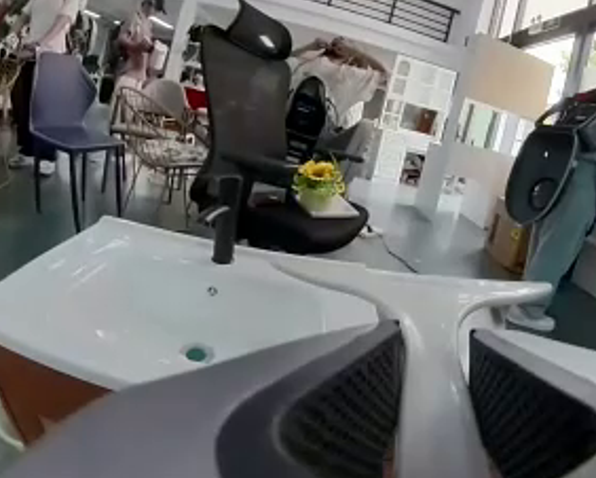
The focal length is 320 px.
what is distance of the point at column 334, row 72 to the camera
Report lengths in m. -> Approx. 1.512 meters
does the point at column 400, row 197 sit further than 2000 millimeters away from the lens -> Yes
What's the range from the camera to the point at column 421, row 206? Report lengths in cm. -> Approx. 324.0 centimeters
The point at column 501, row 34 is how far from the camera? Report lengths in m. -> Approx. 3.850 meters
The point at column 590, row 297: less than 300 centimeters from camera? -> Yes
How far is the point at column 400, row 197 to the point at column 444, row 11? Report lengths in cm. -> Approx. 460.6 centimeters
